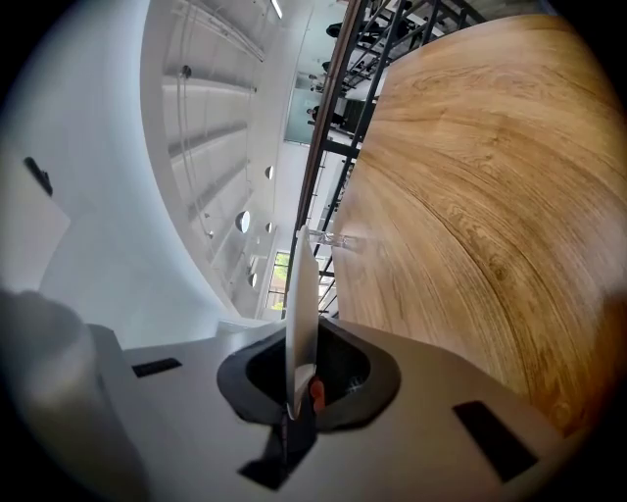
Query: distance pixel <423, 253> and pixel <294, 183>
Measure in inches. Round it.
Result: Approx. 215 in
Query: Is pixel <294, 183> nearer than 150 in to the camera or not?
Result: Nope
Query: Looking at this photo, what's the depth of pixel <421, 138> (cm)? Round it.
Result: Approx. 24 cm
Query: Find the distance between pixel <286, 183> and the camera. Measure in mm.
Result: Approx. 5106 mm
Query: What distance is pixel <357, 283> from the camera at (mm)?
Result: Approx. 467 mm
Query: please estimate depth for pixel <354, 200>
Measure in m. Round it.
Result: Approx. 0.60 m
